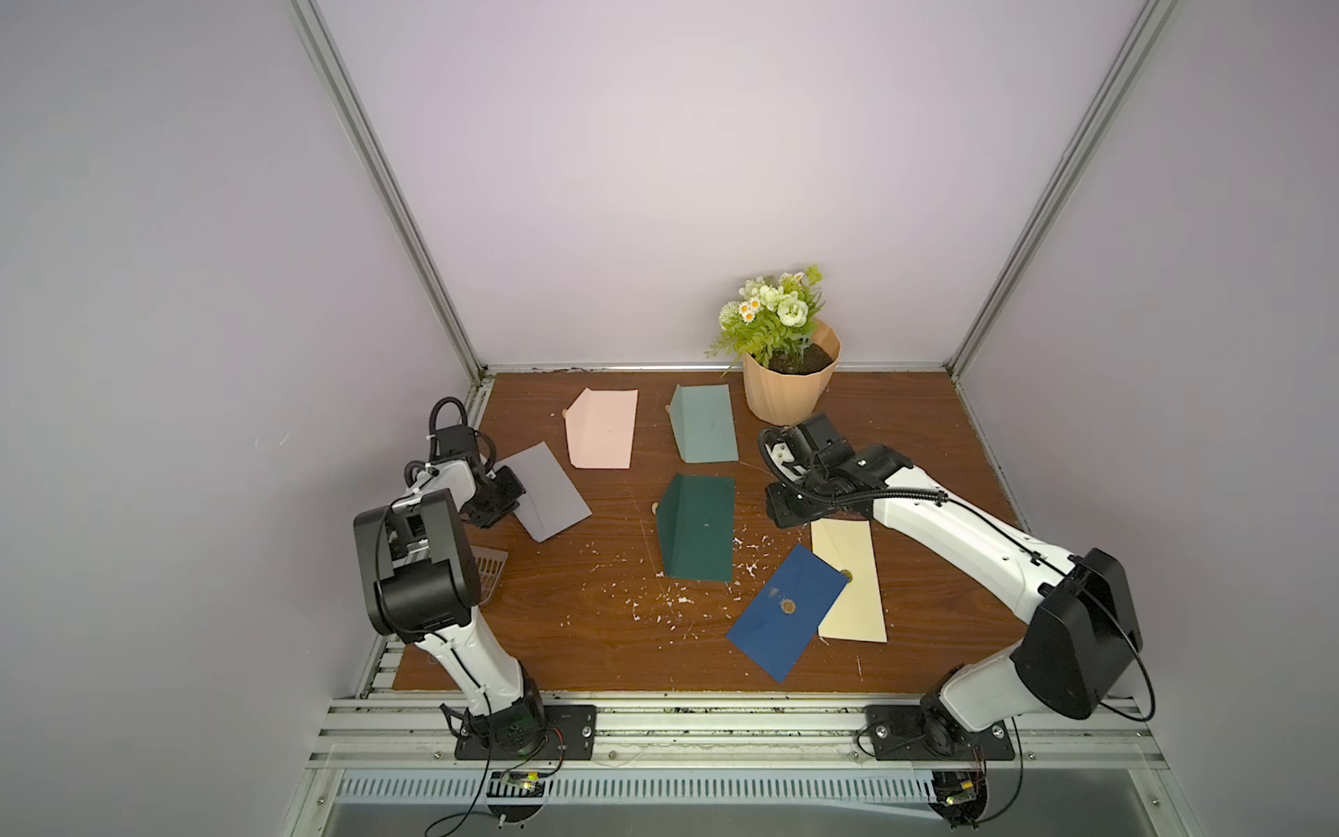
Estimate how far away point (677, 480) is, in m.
1.039
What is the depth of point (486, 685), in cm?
60.1
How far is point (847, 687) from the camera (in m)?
0.782
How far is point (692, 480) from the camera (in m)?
1.034
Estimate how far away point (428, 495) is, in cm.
53.4
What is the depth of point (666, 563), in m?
0.917
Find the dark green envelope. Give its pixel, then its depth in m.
(696, 511), 0.999 m
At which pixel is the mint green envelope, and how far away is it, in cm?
(703, 416), 113.6 cm
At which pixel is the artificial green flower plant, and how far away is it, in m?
(770, 321), 0.900 m
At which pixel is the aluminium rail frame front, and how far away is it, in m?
(634, 732), 0.766 m
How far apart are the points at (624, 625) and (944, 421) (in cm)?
82.0
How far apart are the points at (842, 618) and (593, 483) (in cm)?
52.9
